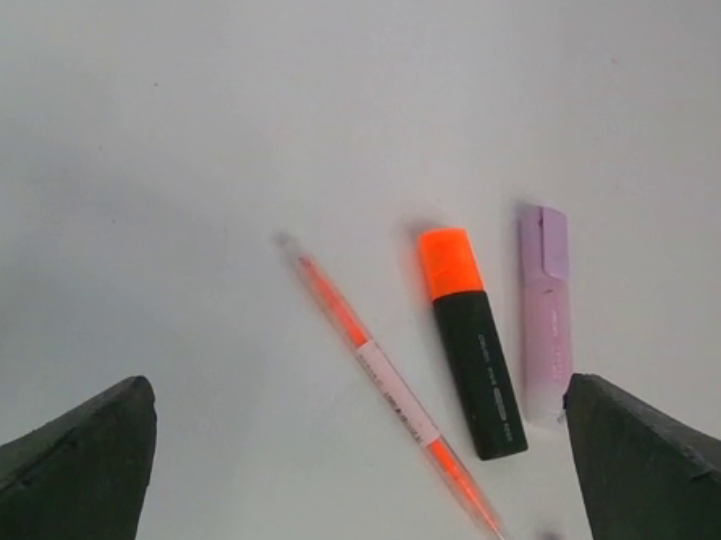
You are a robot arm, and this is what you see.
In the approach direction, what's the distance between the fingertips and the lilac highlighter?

15.3 centimeters

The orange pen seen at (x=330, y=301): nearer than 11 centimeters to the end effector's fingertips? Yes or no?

no

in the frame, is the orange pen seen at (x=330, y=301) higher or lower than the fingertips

higher

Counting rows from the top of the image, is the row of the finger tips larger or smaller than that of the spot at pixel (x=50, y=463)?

smaller

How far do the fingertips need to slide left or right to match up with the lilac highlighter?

right 8.9 centimeters

